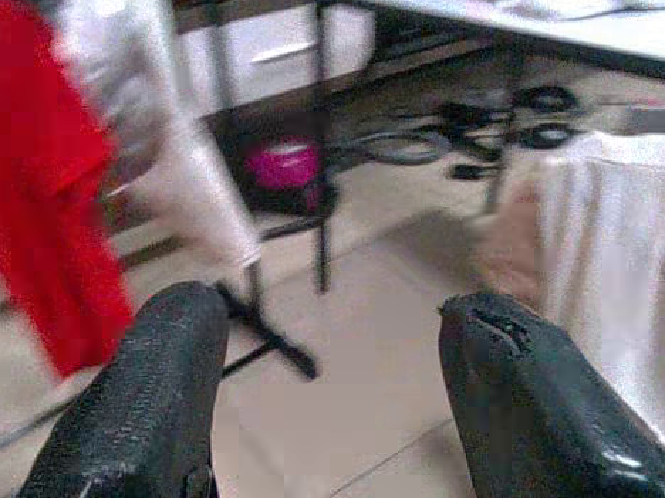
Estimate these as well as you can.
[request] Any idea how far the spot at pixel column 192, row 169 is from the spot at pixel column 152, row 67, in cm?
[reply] 15.4 cm or so.
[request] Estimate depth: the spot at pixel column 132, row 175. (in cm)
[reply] 86.6 cm.
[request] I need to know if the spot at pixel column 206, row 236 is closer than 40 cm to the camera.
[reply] nope
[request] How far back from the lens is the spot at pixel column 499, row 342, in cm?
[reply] Its depth is about 8.0 cm.
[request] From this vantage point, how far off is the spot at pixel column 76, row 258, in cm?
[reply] Looks like 76.5 cm.
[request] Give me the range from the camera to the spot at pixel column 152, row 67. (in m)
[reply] 0.748 m or so.
